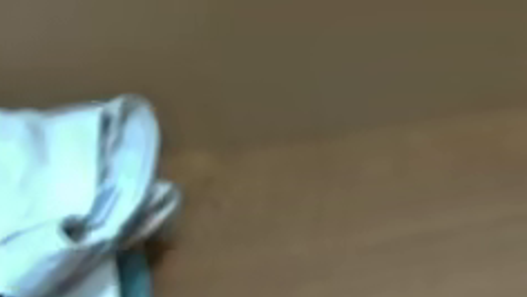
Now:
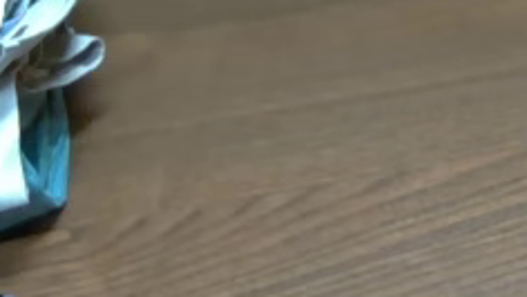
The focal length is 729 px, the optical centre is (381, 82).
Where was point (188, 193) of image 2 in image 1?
out of view
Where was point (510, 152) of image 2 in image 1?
out of view
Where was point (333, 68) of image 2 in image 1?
[377, 202]
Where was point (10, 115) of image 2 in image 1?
[109, 287]
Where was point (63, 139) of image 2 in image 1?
[143, 277]
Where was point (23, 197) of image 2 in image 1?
out of view
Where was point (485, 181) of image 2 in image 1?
out of view
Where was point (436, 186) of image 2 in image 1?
out of view
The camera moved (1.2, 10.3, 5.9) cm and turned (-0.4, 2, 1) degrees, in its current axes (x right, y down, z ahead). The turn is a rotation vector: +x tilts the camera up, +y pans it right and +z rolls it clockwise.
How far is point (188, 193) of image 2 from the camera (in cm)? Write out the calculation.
Match in image 1: out of view, so can't triangulate
Depth by eye ≈ 40.7 cm
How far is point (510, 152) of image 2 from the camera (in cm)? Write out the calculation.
Match in image 1: out of view, so can't triangulate
Depth by eye ≈ 41.9 cm
